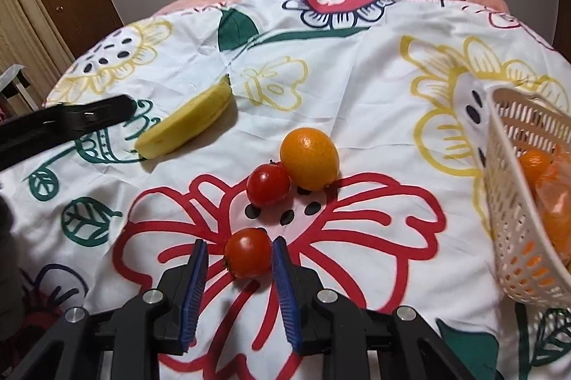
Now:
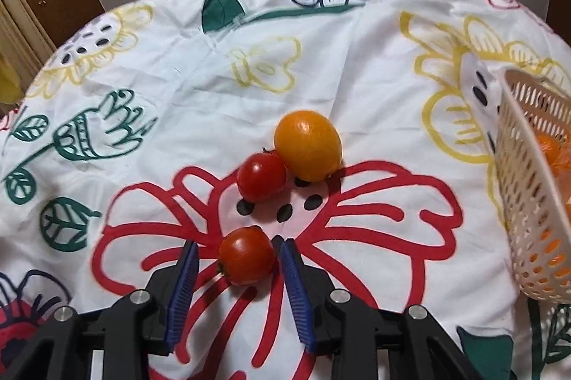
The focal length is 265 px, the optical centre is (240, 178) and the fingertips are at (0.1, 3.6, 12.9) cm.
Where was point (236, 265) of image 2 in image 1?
[240, 261]
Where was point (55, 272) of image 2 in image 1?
[74, 265]
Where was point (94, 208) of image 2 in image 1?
[116, 208]
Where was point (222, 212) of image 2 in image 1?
[232, 215]
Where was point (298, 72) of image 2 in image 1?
[304, 93]
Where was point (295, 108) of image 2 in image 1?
[300, 125]
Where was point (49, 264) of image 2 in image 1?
[69, 258]
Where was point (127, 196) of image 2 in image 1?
[147, 198]
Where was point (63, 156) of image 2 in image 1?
[85, 159]
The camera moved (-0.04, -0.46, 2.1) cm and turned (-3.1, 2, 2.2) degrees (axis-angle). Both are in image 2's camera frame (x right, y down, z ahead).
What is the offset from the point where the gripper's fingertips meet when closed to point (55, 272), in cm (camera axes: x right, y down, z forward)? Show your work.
Match in image 1: (74, 265)
Lens distortion: too large to triangulate
Estimated depth ≈ 14.5 cm
Right of the camera ≈ -13.1 cm
Down from the camera ≈ 6.7 cm
Offset = (right, down, depth) − fingertips = (-13.1, 6.7, 14.5) − (0.1, 3.6, 12.9) = (-13.2, 3.1, 1.6) cm
Between the fingers? no
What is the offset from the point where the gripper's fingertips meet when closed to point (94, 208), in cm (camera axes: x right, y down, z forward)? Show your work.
Match in image 1: (116, 208)
Lens distortion: too large to triangulate
Estimated depth ≈ 17.3 cm
Right of the camera ≈ -10.7 cm
Down from the camera ≈ 2.2 cm
Offset = (right, down, depth) − fingertips = (-10.7, 2.2, 17.3) − (0.1, 3.6, 12.9) = (-10.8, -1.4, 4.4) cm
Between the fingers? no
